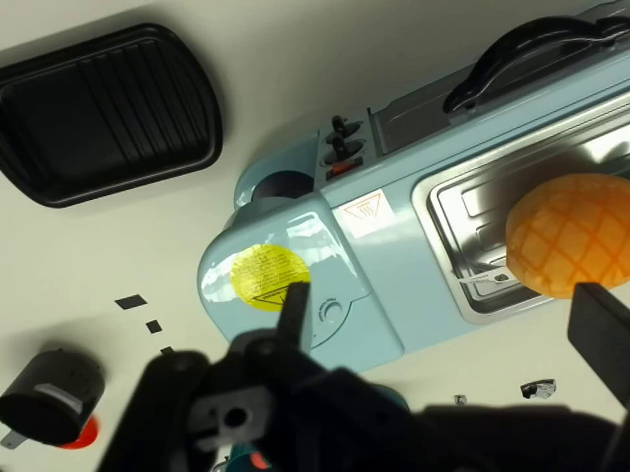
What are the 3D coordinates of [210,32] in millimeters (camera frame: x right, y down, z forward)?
(-105, -208, 499)

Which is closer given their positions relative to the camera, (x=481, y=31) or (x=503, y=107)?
(x=503, y=107)

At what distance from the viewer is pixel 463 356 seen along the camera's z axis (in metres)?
0.69

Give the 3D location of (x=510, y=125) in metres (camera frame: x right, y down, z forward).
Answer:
(0.136, -0.077, 0.328)

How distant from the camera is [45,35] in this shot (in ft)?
1.68

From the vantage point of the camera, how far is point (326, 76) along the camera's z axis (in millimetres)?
513

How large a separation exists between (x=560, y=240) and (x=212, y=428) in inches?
10.20

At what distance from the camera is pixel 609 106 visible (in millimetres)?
317

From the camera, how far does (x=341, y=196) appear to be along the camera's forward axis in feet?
1.19

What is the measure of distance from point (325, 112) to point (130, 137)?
22.3cm

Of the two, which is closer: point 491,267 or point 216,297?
point 491,267

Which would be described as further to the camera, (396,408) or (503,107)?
(503,107)

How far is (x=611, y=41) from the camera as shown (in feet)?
1.06

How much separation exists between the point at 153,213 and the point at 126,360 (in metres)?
0.26

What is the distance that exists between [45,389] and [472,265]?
0.56m

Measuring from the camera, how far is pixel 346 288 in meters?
0.39

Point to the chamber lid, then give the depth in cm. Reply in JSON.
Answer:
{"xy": [326, 276], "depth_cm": 38.8}

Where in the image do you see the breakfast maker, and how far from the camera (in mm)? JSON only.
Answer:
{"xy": [405, 261], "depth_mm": 385}

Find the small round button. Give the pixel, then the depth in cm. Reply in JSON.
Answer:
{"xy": [331, 311], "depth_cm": 40.5}

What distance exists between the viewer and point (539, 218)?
1.005ft
